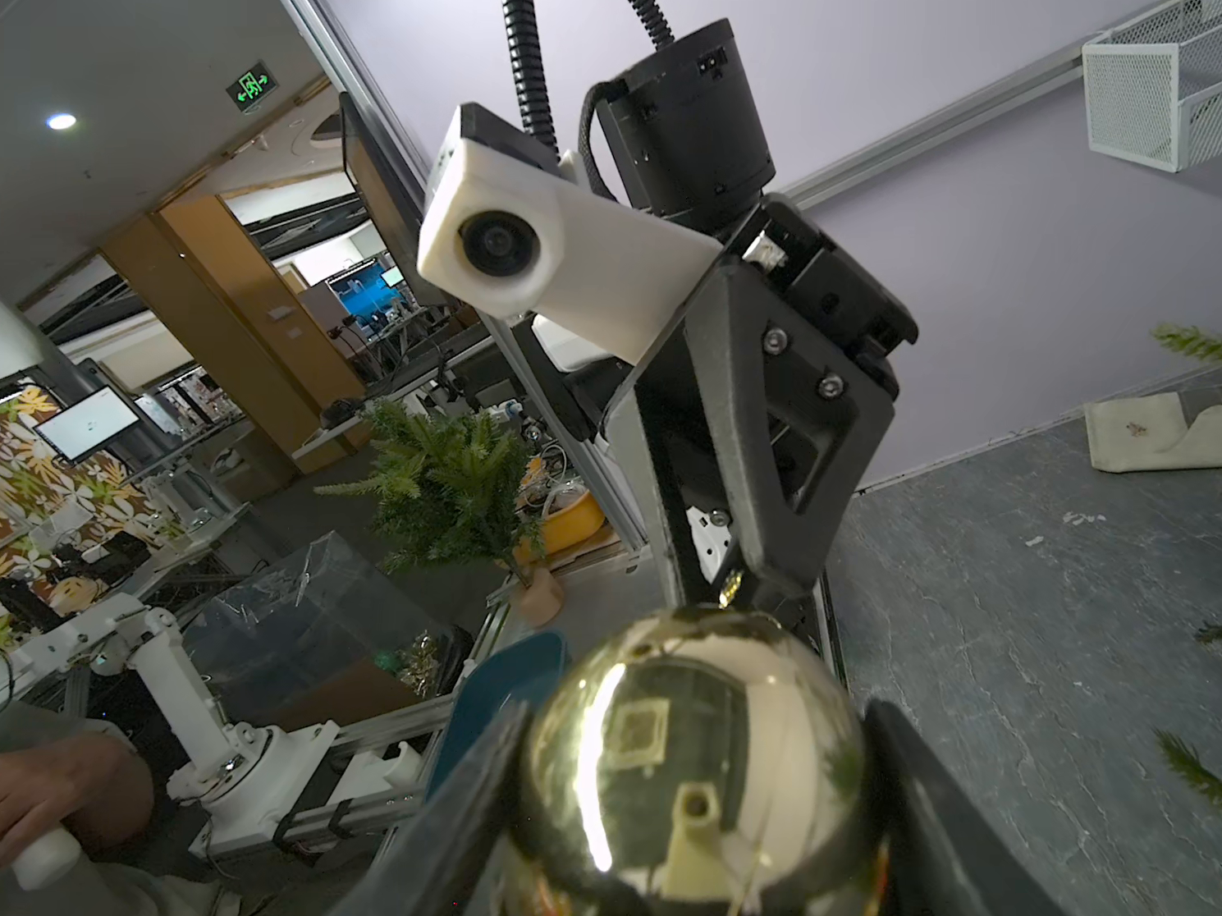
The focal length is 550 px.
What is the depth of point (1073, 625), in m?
0.509
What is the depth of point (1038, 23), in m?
0.579
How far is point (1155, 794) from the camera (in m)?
0.393
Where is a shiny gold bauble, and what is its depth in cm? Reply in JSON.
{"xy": [695, 817], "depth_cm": 6.6}
